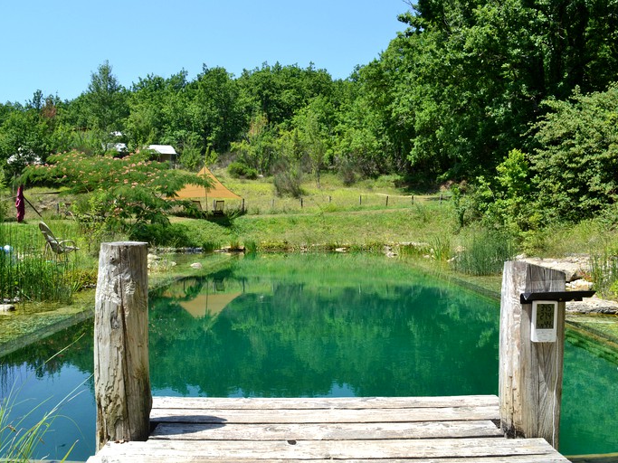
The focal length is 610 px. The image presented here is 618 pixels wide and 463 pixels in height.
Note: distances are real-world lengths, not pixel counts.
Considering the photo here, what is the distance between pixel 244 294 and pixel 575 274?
5.24m

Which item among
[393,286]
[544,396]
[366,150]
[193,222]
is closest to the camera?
[544,396]

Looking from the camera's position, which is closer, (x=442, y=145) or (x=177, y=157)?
(x=442, y=145)

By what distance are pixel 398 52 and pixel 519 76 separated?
43.6 feet

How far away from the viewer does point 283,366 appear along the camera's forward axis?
587 centimetres

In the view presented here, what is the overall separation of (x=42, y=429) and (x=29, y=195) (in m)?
21.6

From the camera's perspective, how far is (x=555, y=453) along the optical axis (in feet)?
8.36

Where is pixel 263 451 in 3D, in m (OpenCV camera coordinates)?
(-0.19, 0.94, 2.58)

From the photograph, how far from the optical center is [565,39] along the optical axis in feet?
47.1

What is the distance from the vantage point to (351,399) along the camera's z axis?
3.39m

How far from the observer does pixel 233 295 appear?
10316mm

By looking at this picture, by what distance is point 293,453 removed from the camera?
256 centimetres

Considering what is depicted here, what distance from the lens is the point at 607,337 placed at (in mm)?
5995

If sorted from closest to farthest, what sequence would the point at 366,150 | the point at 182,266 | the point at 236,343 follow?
the point at 236,343, the point at 182,266, the point at 366,150

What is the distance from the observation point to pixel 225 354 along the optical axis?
6.40m

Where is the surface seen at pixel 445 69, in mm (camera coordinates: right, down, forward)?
(3561, -4233, 15791)

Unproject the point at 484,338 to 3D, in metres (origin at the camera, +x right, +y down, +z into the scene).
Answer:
(1.99, 1.22, 6.87)

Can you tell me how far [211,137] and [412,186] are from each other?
59.0 feet

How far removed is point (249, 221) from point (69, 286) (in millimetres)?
12522

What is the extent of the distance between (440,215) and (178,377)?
1560 centimetres

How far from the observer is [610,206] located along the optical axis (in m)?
11.6

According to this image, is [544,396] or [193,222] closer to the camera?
[544,396]

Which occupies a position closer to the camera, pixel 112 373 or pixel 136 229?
pixel 112 373
